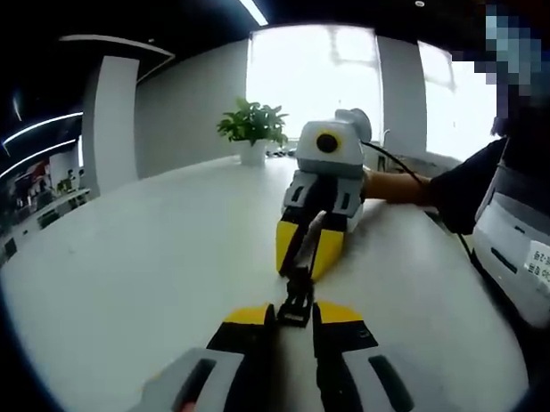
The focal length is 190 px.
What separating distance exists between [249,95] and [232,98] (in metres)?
0.237

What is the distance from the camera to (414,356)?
0.216ft

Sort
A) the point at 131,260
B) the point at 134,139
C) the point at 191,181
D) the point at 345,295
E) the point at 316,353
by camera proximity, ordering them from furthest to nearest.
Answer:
the point at 134,139 → the point at 191,181 → the point at 131,260 → the point at 345,295 → the point at 316,353

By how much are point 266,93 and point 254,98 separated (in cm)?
17.2

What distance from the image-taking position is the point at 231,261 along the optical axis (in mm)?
187

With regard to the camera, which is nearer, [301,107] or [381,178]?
[381,178]

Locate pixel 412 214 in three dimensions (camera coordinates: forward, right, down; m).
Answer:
(0.285, 0.255, 0.011)

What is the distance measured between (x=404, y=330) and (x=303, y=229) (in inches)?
5.33

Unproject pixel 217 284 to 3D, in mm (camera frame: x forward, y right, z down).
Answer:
(154, -53, 69)

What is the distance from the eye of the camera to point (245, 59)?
206.7 centimetres

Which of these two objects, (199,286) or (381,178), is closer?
(199,286)

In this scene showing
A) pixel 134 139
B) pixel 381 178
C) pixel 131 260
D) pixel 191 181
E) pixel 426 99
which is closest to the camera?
pixel 131 260

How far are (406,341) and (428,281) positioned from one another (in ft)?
0.259

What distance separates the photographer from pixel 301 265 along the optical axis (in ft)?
0.580

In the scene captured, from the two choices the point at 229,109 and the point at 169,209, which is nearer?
the point at 169,209

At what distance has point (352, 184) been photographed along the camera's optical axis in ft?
0.652

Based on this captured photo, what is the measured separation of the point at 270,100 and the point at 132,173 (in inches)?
88.00

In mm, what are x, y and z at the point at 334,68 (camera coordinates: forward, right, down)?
(1904, 735, -1812)

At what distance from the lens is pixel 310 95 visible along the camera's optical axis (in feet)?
6.982

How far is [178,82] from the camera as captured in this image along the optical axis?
2309mm

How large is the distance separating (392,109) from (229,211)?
2.456 meters

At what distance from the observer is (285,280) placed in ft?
0.515

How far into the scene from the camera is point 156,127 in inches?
102.50
